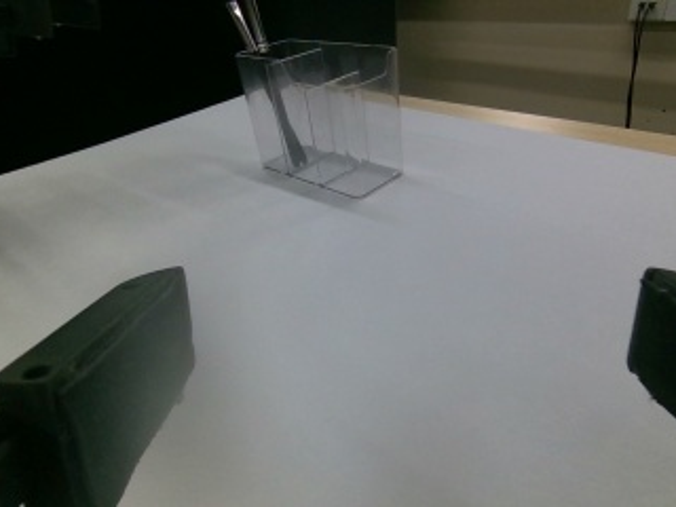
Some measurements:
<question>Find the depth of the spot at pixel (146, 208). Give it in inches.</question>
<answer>15.5</answer>
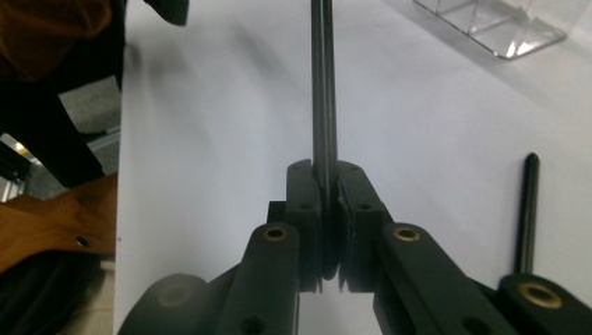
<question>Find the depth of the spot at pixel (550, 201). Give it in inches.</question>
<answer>6.3</answer>
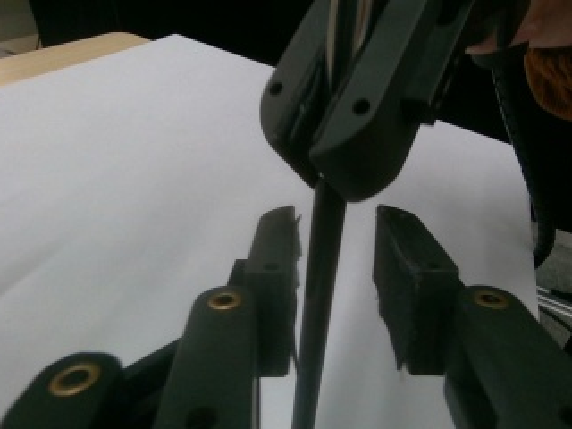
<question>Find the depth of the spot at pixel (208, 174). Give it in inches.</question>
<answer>12.6</answer>
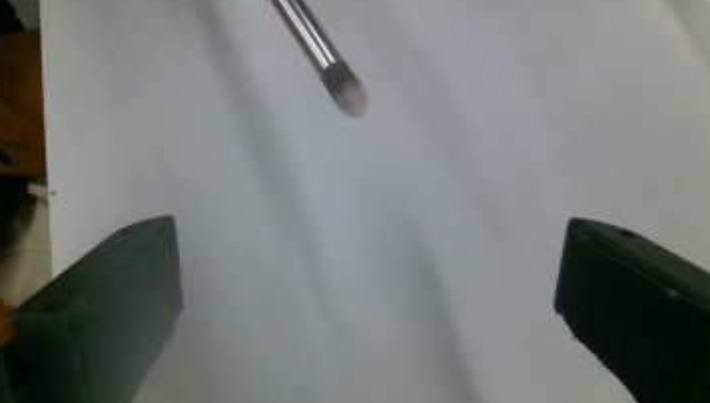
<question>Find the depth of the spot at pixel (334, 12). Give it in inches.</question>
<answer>8.0</answer>
